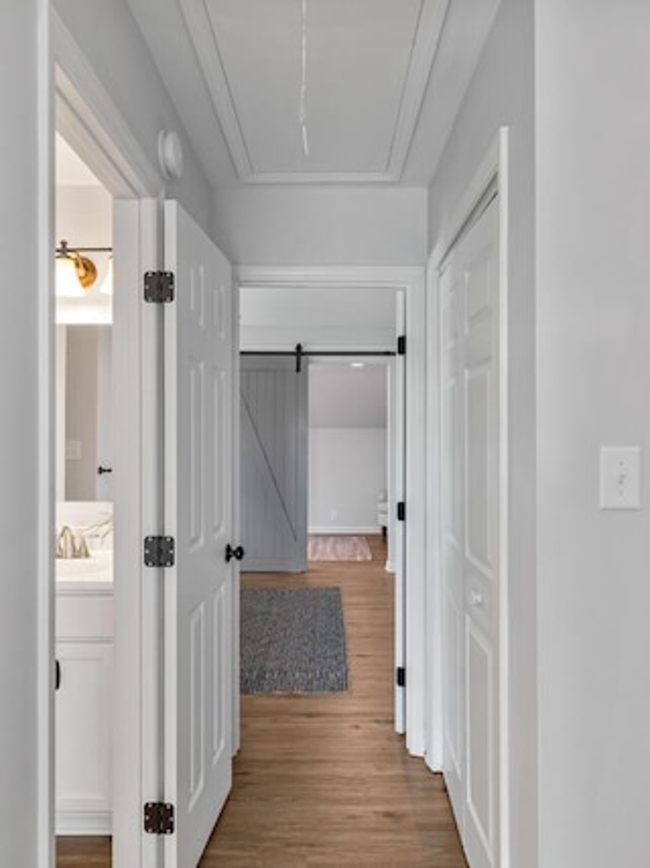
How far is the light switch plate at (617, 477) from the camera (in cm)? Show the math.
Opposite edges: (619, 445), (619, 509)
Physical size ≈ 13.2 cm
Apparent size = 509 − 445 = 64 px
Focal length ≈ 700 px
Depth = focal length × physical size ÷ apparent size = 700 × 13.2 ÷ 64 = 144.4 cm
